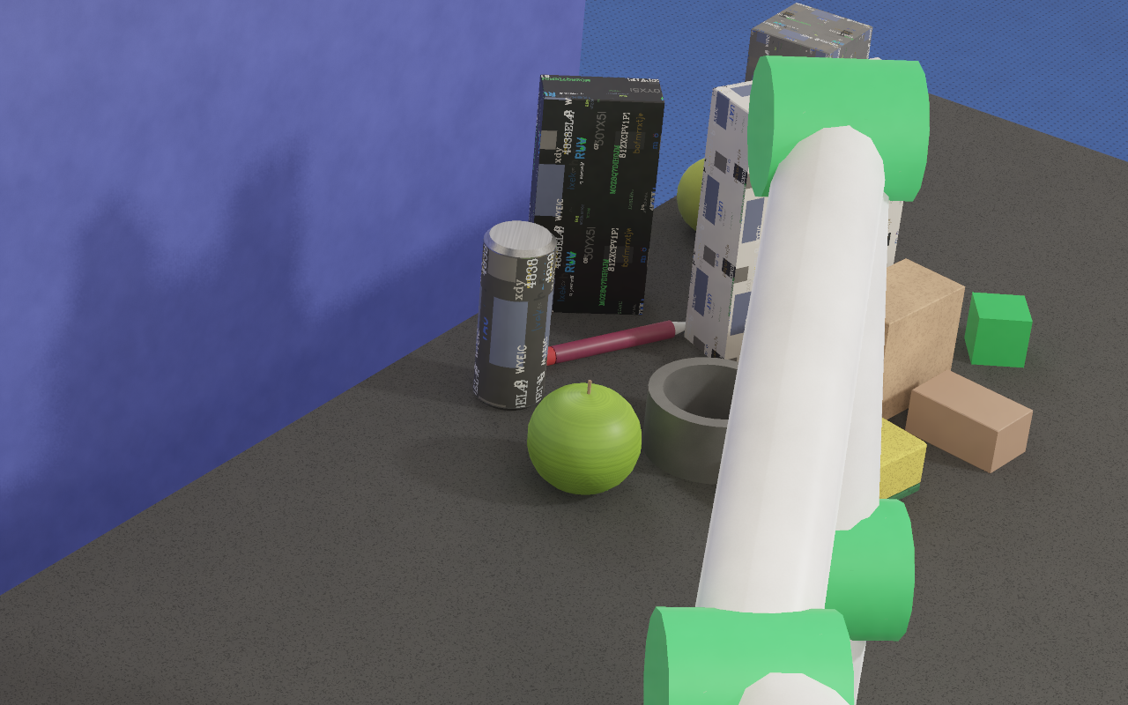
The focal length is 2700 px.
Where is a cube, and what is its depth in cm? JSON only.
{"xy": [998, 330], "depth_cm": 208.6}
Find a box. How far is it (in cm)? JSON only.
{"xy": [597, 187], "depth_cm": 206.7}
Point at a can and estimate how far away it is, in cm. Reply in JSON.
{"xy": [514, 315], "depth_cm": 194.3}
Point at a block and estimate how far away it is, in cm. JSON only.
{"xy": [968, 420], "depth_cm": 196.0}
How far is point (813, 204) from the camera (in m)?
1.459
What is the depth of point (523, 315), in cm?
194.4
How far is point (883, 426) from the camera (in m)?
1.931
